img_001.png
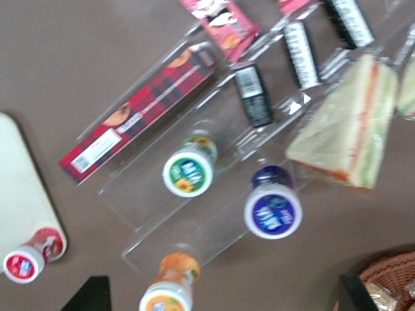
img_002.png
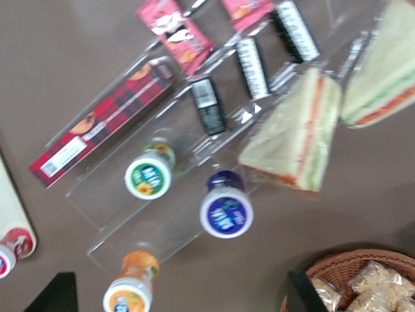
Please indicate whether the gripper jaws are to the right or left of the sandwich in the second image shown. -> Left.
